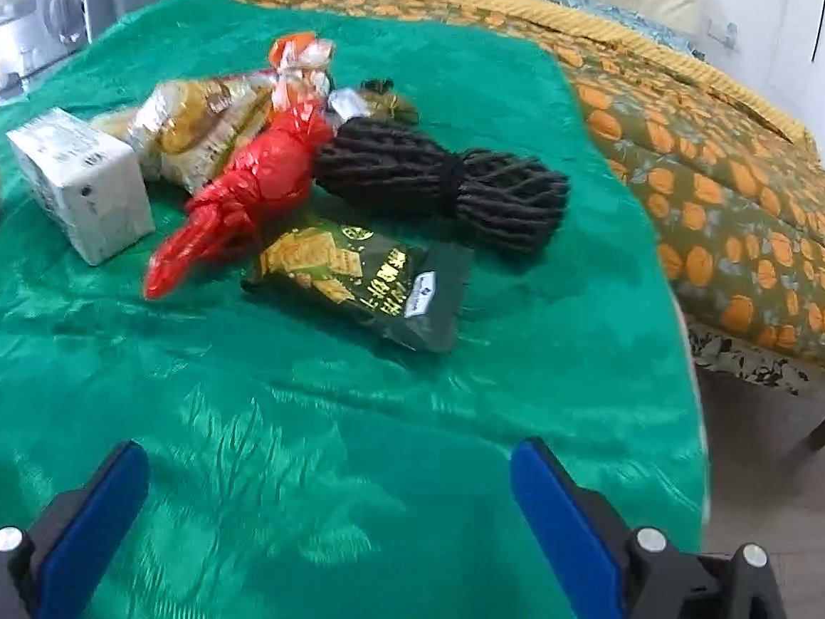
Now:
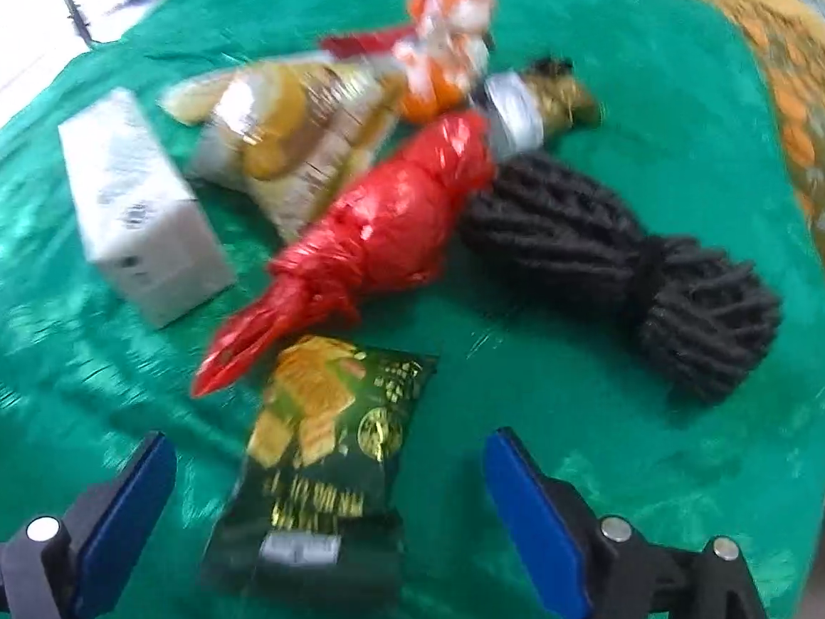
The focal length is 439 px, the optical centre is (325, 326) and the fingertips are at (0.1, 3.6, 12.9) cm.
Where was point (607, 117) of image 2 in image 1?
[424, 117]
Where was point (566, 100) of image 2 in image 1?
[389, 103]
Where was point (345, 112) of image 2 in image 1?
[232, 108]
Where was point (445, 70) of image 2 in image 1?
[298, 92]
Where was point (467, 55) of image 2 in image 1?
[313, 84]
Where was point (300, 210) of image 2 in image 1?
[204, 171]
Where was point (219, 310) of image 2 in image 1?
[142, 249]
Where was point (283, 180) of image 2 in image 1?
[191, 151]
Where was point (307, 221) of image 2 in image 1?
[209, 178]
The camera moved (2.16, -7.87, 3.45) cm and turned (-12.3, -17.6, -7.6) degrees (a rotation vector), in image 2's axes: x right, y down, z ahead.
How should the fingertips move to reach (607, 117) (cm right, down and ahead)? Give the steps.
In image 1: (424, 117)
Lens distortion: too large to triangulate
Depth ~ 18.4 cm
Right of the camera ~ 15.5 cm
Down from the camera ~ -11.5 cm
Offset = (right, down, depth) - fingertips = (15.5, -11.5, 18.4) - (0.1, 3.6, 12.9) = (15.4, -15.1, 5.5) cm
Between the fingers? no
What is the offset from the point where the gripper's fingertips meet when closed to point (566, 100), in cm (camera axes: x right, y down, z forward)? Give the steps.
In image 1: (389, 103)
Lens distortion: too large to triangulate
Depth ~ 16.1 cm
Right of the camera ~ 11.2 cm
Down from the camera ~ -10.5 cm
Offset = (right, down, depth) - fingertips = (11.2, -10.5, 16.1) - (0.1, 3.6, 12.9) = (11.1, -14.1, 3.2) cm
Between the fingers? no
